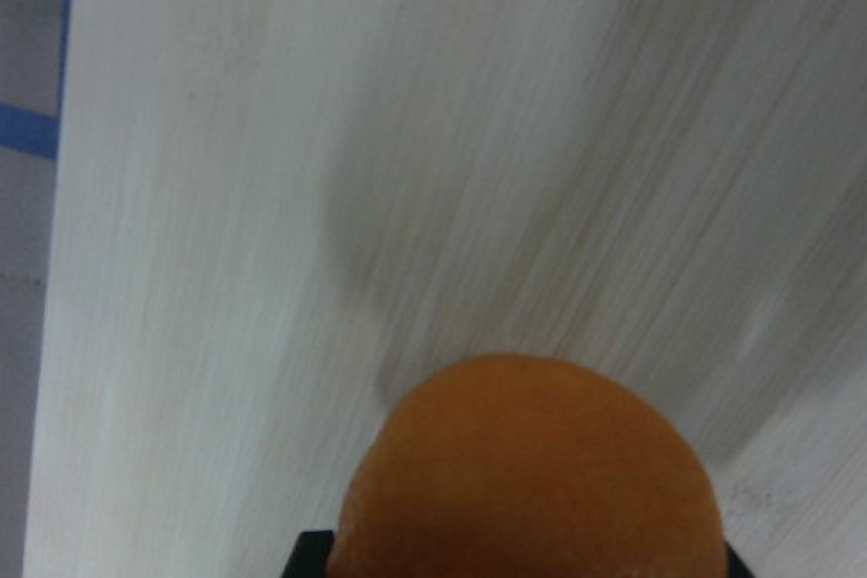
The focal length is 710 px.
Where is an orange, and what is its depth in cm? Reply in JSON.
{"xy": [530, 520], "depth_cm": 12.0}
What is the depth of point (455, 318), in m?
0.157
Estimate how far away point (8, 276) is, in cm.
16.8
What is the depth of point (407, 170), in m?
0.141
